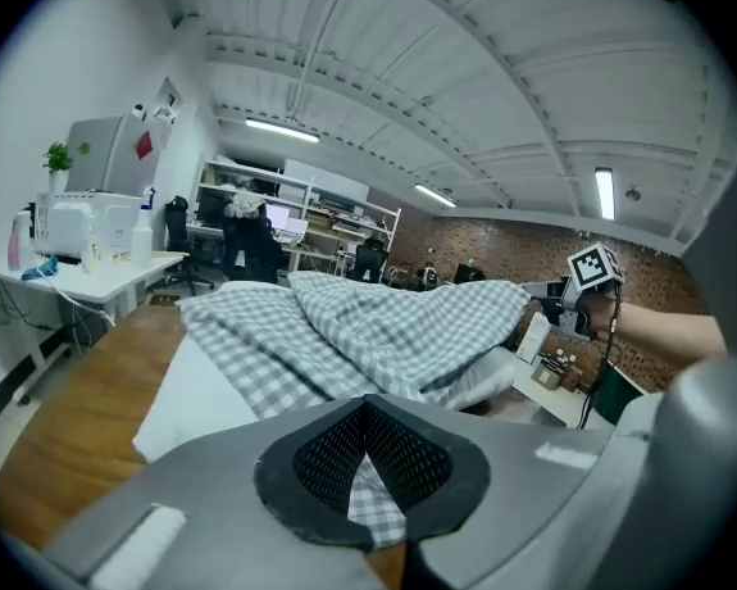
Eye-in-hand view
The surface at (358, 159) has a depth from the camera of 3.38 m.
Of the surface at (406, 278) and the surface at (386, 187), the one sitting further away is the surface at (406, 278).
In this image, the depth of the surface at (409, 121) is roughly 2.05 m.
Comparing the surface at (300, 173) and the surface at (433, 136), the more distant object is the surface at (300, 173).
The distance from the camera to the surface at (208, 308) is 0.20 m.
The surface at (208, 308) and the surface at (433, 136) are 3.30 m apart.
